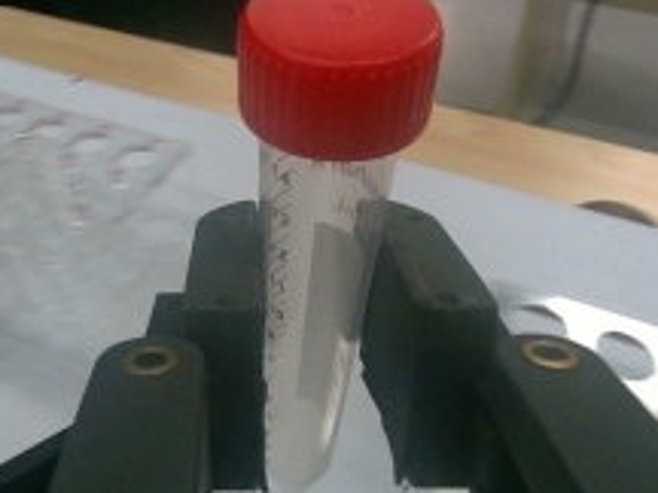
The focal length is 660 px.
* **estimated depth of the point at (83, 71):** 49.4 centimetres
* **red-capped tube (x, y):** (321, 205)
* **measured depth of the point at (619, 366):** 19.2 centimetres
